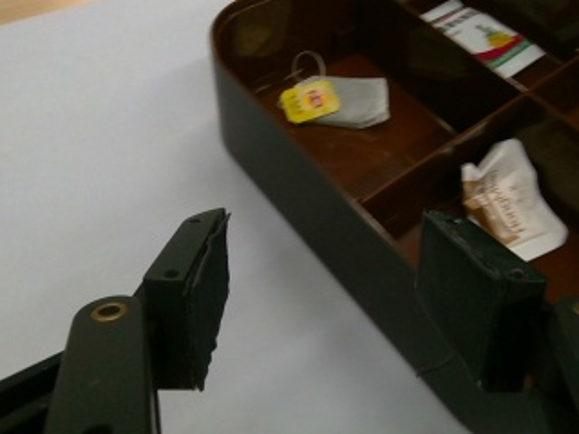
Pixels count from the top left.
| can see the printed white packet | 1 |
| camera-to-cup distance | cup not found |
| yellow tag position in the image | <310, 100> |
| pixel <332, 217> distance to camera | 161 mm |
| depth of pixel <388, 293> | 154 mm |
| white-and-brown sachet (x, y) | <512, 198> |
